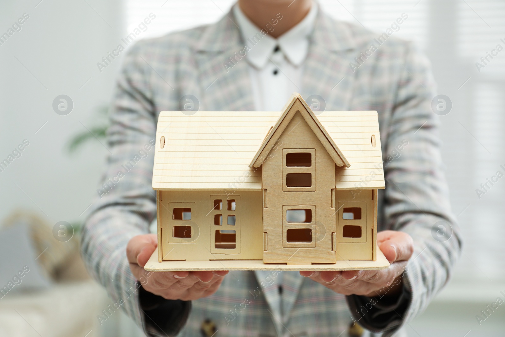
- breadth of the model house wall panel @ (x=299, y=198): 0.070 m
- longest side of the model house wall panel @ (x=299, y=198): 0.165 m
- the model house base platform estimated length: 0.263 m
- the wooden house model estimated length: 0.253 m
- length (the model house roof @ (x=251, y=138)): 0.248 m
